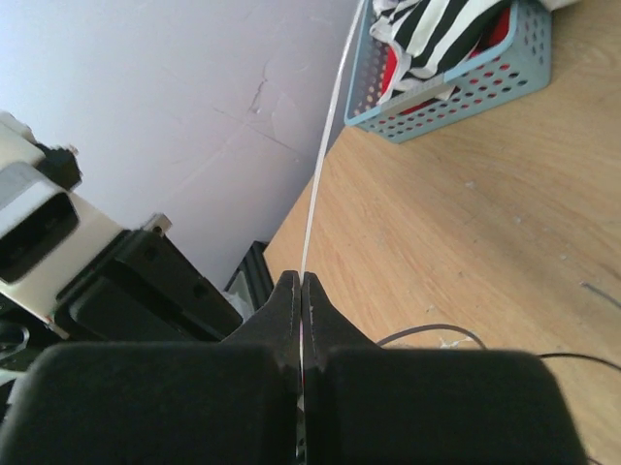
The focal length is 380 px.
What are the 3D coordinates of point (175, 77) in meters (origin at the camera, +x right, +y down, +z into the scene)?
(-0.205, -0.236, 0.564)

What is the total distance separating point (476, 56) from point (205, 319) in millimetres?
303

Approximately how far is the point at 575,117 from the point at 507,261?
5.29 inches

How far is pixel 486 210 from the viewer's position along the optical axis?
0.363 metres

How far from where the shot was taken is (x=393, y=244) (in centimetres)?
45.1

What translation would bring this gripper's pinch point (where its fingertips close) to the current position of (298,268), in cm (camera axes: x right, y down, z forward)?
(-1.7, 3.6, 45.7)

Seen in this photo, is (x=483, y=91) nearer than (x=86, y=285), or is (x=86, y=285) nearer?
(x=86, y=285)

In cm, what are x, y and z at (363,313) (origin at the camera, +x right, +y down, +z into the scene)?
(6.1, 9.4, 45.7)

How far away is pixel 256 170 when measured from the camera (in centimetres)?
68.9

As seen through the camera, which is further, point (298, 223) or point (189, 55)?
point (298, 223)

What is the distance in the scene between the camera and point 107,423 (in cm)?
2.9

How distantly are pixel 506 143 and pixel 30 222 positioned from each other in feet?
1.248

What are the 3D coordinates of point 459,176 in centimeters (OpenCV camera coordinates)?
(15.5, -6.2, 40.2)

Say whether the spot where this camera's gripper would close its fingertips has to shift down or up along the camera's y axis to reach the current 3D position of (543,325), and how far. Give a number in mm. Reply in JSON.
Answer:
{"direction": "down", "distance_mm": 52}

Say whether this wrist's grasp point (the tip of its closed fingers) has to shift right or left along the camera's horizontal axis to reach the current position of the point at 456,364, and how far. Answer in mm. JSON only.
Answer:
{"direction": "right", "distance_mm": 18}

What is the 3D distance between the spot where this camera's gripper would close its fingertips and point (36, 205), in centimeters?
10.9

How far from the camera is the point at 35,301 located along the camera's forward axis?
0.581ft

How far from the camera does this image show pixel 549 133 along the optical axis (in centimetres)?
33.5

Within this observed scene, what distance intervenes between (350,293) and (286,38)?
1.310 ft

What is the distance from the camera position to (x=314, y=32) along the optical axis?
1.939 ft

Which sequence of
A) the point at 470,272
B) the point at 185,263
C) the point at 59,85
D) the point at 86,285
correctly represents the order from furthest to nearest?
the point at 59,85
the point at 470,272
the point at 185,263
the point at 86,285

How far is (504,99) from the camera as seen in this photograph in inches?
14.75

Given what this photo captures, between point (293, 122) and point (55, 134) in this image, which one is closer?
point (55, 134)

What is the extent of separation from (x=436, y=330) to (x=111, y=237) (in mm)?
295

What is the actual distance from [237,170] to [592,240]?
1.763 ft

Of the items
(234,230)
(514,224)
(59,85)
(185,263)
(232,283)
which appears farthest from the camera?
(232,283)

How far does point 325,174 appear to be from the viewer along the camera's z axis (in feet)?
2.075
